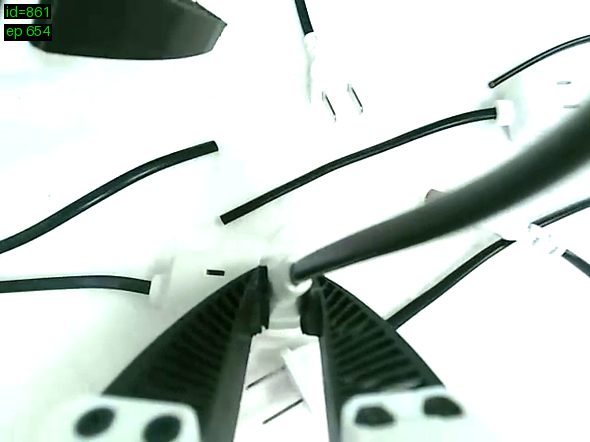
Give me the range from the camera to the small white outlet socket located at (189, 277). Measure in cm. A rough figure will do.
16 cm.
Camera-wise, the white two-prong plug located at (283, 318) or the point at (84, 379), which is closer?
The white two-prong plug located at (283, 318).
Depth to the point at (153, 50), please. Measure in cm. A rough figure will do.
12 cm.
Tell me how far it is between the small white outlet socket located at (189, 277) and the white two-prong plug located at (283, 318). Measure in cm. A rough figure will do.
5 cm.
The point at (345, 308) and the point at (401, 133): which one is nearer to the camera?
The point at (345, 308).
